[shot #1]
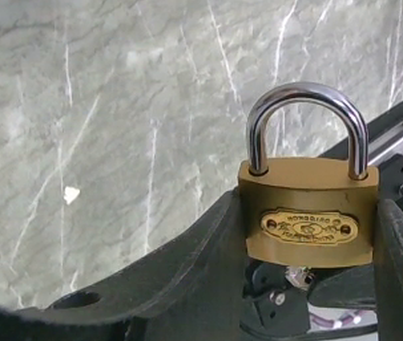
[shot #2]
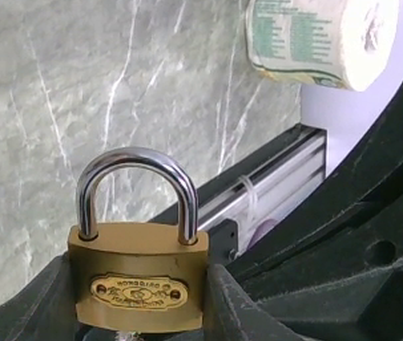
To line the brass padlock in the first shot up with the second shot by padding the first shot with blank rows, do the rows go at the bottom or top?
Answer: Top
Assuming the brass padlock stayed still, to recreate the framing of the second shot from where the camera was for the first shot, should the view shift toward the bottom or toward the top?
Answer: Toward the top
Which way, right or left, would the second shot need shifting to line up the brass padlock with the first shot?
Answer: Right
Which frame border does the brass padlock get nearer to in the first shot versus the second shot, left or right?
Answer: Right
